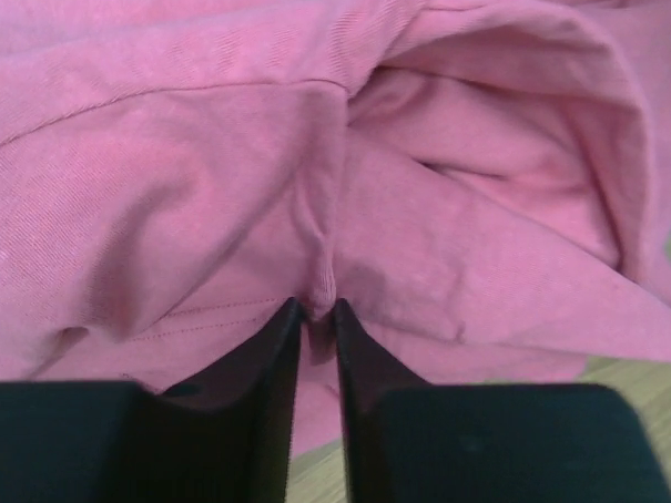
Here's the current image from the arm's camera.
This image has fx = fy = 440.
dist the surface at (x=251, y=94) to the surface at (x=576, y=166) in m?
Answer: They're about 0.12 meters apart.
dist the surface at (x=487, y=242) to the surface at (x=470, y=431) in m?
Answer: They're about 0.12 meters apart.
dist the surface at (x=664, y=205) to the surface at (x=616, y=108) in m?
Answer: They're about 0.07 meters apart.
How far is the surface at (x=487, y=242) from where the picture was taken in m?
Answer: Somewhere near 0.14 meters.
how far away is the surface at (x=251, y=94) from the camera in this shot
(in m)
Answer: I'd estimate 0.10 meters.
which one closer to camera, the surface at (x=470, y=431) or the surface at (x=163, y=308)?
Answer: The surface at (x=470, y=431) is closest.
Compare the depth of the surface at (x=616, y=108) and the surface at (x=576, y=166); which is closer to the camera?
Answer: Should be the surface at (x=616, y=108).
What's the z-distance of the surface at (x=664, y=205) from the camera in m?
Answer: Around 0.18 meters.
